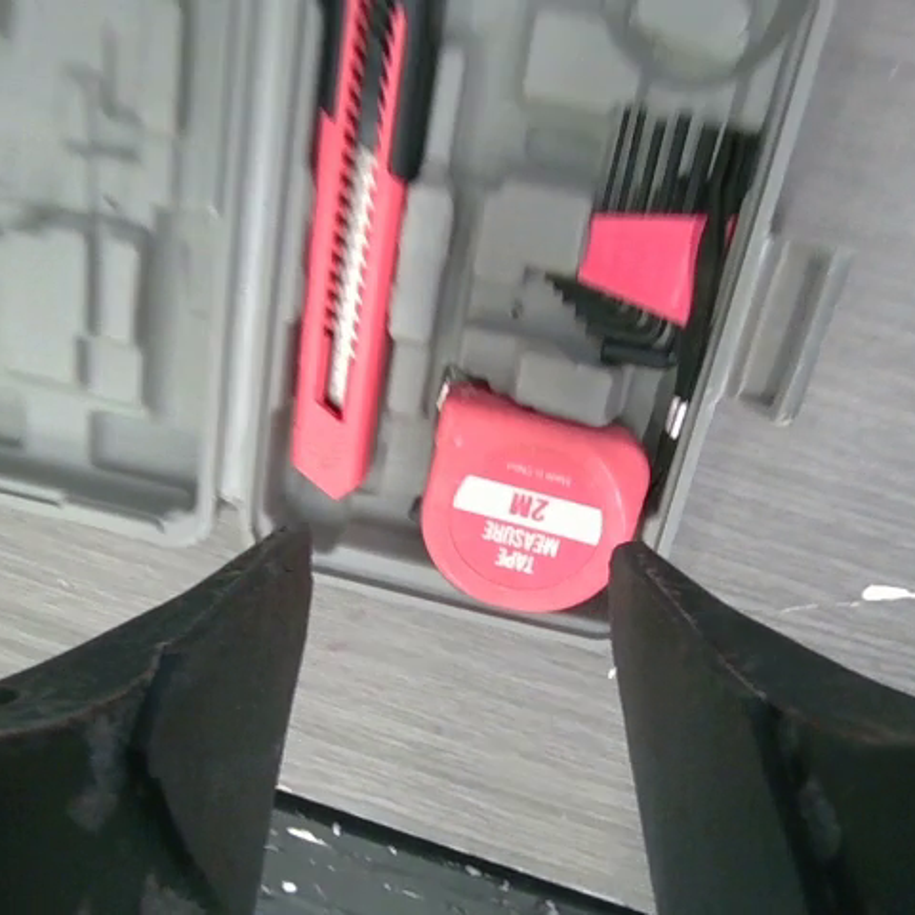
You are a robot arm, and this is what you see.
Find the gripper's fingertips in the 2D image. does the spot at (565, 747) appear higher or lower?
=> Lower.
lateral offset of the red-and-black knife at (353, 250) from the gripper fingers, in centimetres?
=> 2.9 centimetres left.
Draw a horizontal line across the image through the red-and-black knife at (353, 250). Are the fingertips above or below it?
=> Below.
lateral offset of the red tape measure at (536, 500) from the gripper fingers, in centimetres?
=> 2.0 centimetres right.
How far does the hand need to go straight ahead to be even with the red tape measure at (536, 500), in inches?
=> 2.0 inches.
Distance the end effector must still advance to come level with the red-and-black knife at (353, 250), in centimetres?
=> 9.7 centimetres.
